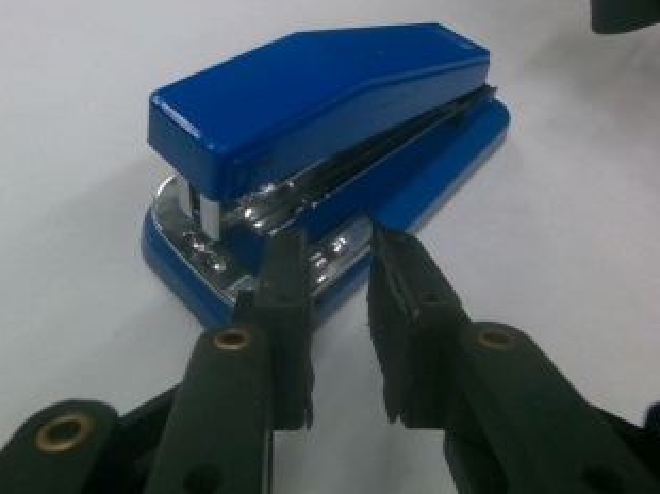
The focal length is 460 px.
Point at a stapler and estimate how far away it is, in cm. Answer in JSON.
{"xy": [322, 137], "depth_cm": 9.9}
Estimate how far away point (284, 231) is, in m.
0.108
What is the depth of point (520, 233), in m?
0.150
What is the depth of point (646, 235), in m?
0.155
